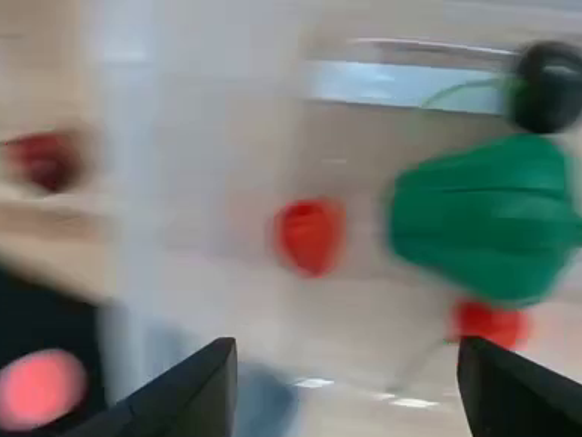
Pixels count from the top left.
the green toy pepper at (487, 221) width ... 0.047 meters
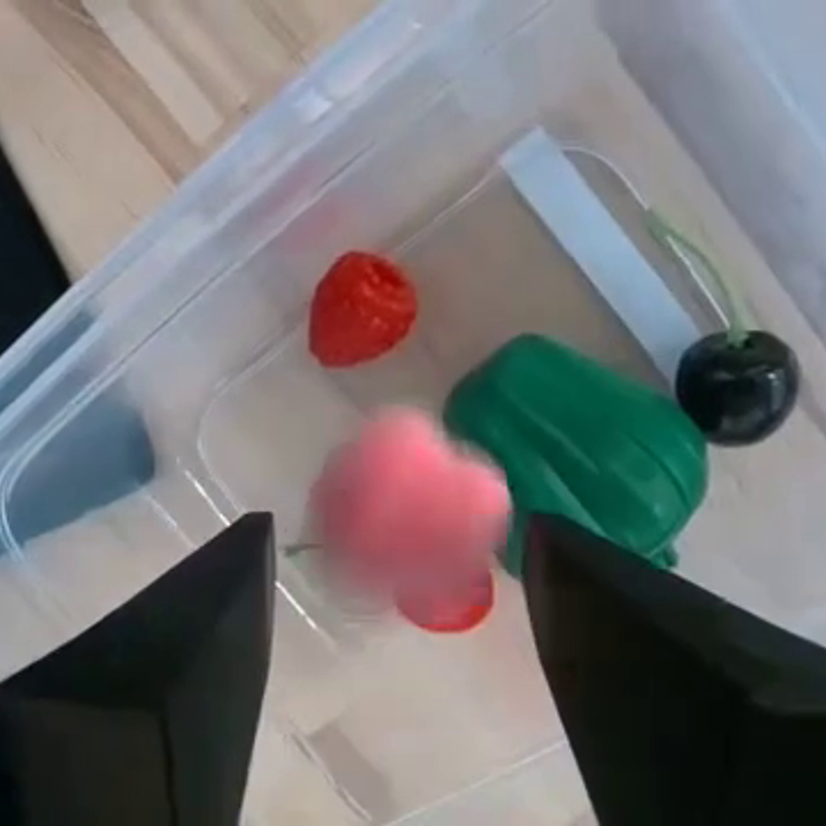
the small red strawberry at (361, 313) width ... 0.024 meters
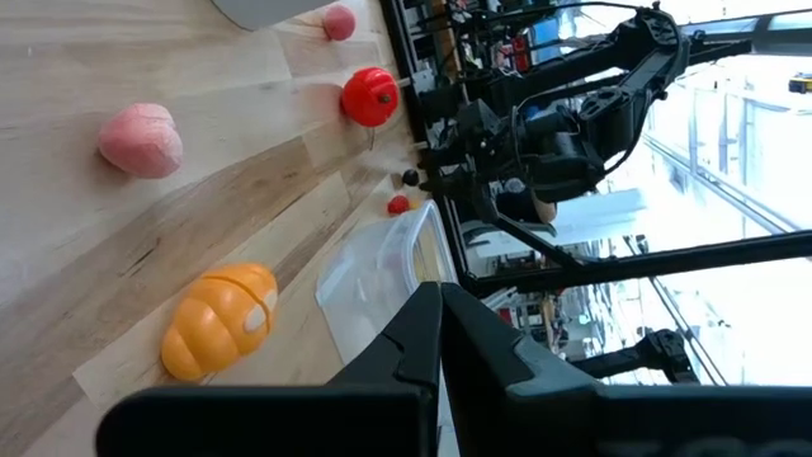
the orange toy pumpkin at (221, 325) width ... 0.042 meters
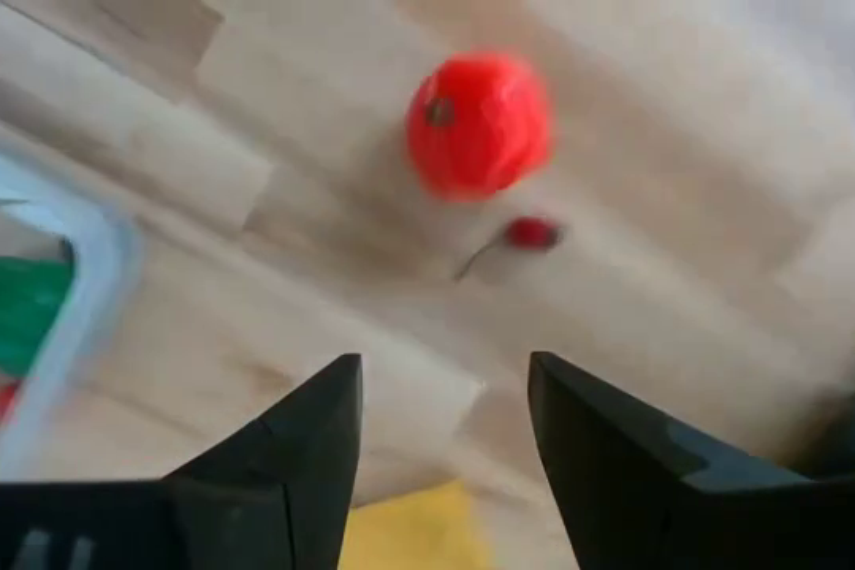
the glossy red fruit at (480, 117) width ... 0.059 meters
